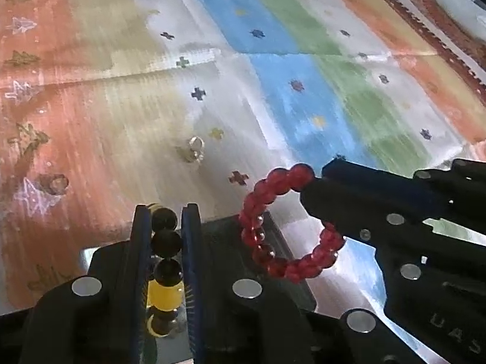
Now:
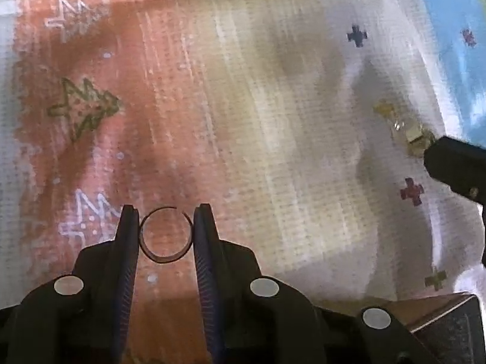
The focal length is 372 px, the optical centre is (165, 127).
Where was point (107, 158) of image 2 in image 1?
[41, 165]
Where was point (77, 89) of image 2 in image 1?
[24, 129]
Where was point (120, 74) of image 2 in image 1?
[49, 122]
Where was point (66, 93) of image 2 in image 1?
[18, 131]
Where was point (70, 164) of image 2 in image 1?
[20, 167]
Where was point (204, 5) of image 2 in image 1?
[99, 83]
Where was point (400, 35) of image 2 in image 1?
[232, 91]
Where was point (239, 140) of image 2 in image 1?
[117, 154]
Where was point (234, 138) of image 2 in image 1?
[115, 153]
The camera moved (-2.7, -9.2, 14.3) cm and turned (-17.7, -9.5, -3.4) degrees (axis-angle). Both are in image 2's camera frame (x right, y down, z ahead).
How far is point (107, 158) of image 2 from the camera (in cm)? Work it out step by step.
Match in image 1: (41, 165)
Lens distortion: too large to triangulate
Depth ≈ 19.8 cm
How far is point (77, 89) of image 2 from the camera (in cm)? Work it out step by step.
Match in image 1: (24, 129)
Lens distortion: too large to triangulate
Depth ≈ 21.2 cm
